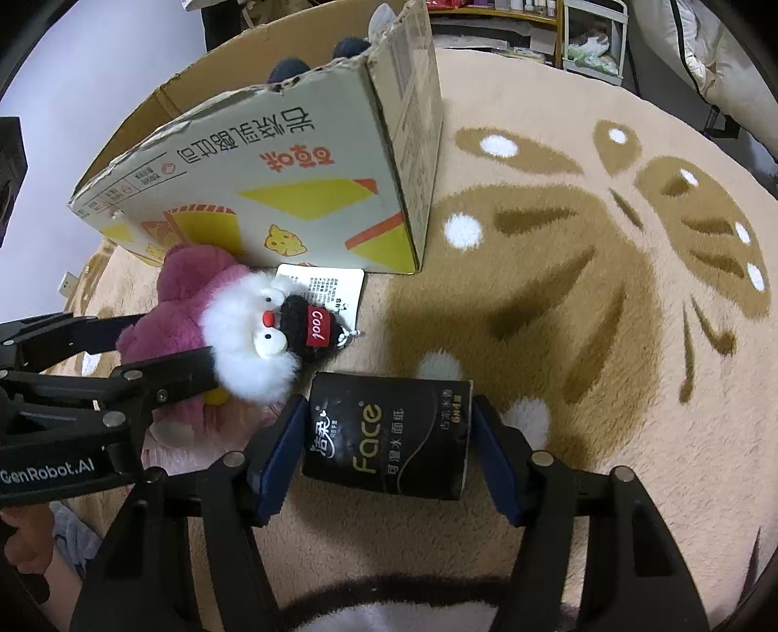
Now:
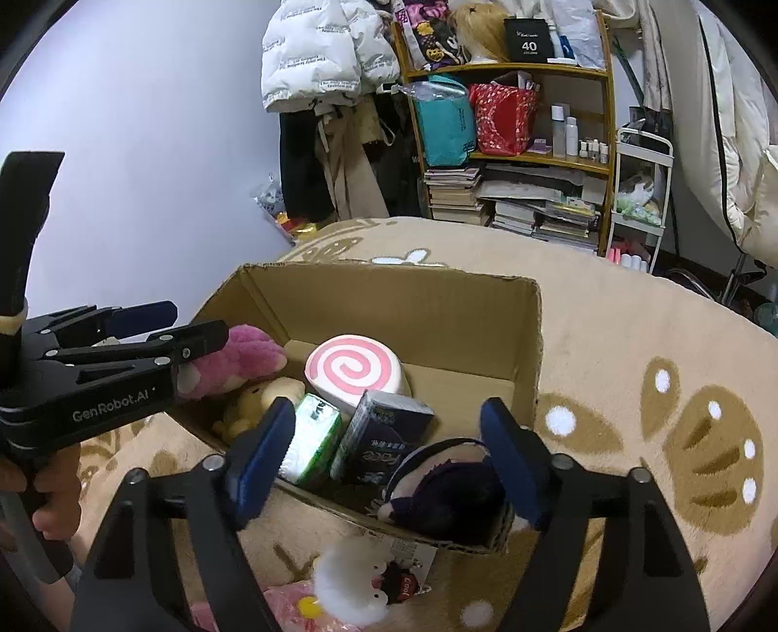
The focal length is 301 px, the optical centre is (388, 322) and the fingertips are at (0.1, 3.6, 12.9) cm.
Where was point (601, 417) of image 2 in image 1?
[549, 147]
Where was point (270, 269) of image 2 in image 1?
[182, 75]
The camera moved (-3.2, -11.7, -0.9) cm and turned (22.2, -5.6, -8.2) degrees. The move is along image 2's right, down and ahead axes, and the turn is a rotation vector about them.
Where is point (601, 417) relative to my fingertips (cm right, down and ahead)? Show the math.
Same point in image 1: (549, 147)
Lens distortion: too large to triangulate
Depth by eye ≈ 19.4 cm
Right of the camera ≈ 17.7 cm
Down from the camera ≈ 7.9 cm
Offset = (right, down, depth) - fingertips = (17.7, 7.9, 19.4) - (0.1, 3.6, 12.9) = (17.6, 4.3, 6.5) cm
Between the fingers? no
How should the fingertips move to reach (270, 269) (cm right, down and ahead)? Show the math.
Same point in image 1: (182, 75)
Lens distortion: too large to triangulate
Depth by eye ≈ 23.7 cm
Right of the camera ≈ -9.9 cm
Down from the camera ≈ -4.5 cm
Offset = (right, down, depth) - fingertips = (-9.9, -4.5, 23.7) - (0.1, 3.6, 12.9) = (-10.0, -8.1, 10.8) cm
Between the fingers? no
